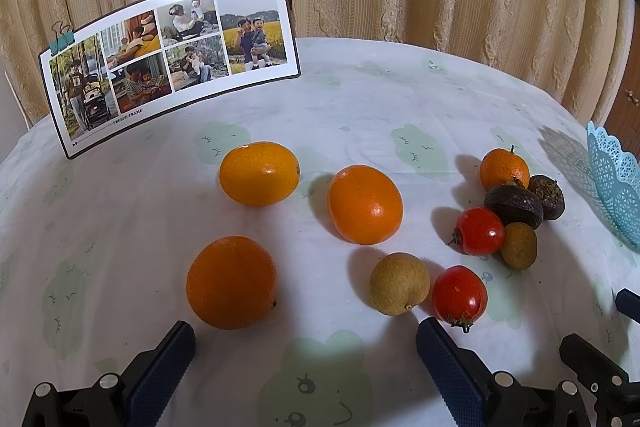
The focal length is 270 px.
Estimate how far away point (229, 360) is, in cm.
10.6
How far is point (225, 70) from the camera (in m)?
0.247
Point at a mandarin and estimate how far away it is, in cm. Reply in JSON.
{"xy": [501, 164], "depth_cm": 14.3}
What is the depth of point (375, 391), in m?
0.097
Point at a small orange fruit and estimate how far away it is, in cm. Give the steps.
Location: (365, 206)
Opposite edges: (352, 165), (377, 243)
Size in pixels = √((377 - 352)² + (243 - 165)²) = 82 px
Actual size ≈ 4.0 cm
Depth = focal length · actual size / size in pixels = 270 · 4.0 / 82 = 13.2 cm
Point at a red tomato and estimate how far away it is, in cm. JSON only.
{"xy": [459, 295], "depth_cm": 10.0}
